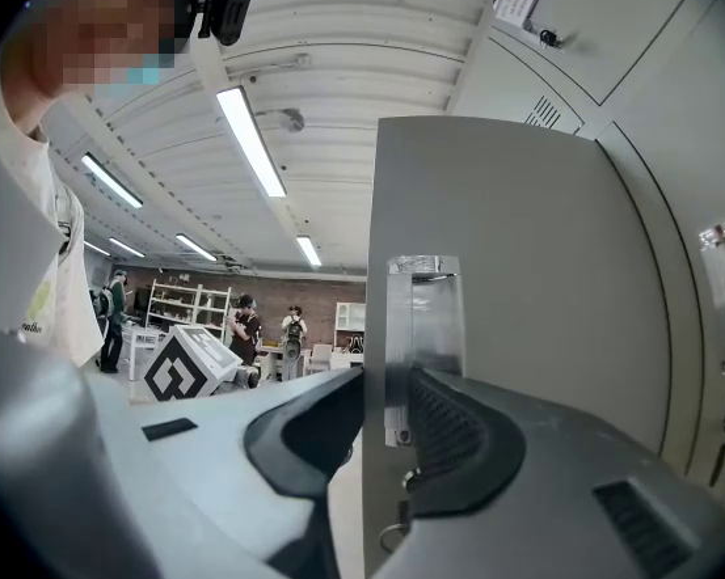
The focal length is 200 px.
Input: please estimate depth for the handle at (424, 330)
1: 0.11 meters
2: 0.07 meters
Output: 1
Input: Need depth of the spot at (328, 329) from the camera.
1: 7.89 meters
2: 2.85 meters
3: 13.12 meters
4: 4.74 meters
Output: 4
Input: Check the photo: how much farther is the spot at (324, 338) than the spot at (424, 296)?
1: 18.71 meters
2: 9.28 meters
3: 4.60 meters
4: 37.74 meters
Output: 3
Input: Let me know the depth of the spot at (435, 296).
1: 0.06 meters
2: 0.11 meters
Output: 2
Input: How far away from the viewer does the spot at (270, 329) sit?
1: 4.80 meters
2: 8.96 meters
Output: 1
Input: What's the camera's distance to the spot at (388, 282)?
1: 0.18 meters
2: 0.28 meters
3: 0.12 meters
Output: 3
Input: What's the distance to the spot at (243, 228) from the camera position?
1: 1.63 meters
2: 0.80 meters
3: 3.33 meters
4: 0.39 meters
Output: 3
